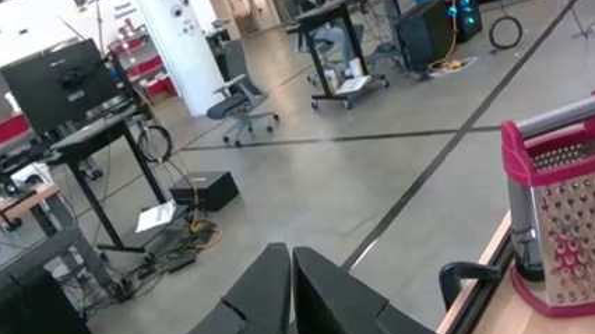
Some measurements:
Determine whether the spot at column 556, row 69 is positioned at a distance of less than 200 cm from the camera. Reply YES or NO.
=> NO.
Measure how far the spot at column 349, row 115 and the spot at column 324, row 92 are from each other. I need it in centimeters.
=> 81.6 cm
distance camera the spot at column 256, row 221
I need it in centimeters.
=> Somewhere near 307.2 cm.
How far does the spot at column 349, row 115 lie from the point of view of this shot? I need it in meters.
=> Maybe 4.257 m.
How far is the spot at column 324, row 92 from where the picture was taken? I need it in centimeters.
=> I'd say 498.1 cm.
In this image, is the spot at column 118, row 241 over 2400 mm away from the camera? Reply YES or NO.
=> YES.
